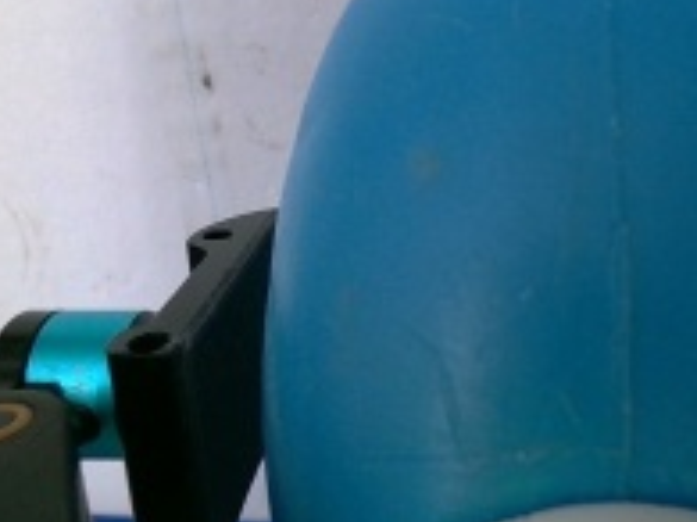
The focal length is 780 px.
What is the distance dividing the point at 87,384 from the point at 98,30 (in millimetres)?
158

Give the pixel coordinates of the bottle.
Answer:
[598,230]

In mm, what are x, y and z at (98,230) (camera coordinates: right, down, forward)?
(-73, -9, 243)

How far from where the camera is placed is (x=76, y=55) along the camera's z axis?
0.224m

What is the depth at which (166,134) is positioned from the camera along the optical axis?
22.7cm

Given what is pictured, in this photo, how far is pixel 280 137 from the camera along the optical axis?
0.723ft

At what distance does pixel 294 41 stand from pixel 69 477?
0.530ft

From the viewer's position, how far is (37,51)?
0.225 m

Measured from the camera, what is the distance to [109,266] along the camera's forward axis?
24.8 cm

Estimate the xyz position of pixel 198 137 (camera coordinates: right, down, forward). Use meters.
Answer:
(-0.041, -0.035, 0.226)

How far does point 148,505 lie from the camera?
85 millimetres

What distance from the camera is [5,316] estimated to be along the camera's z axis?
0.861 ft

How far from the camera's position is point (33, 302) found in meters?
0.258
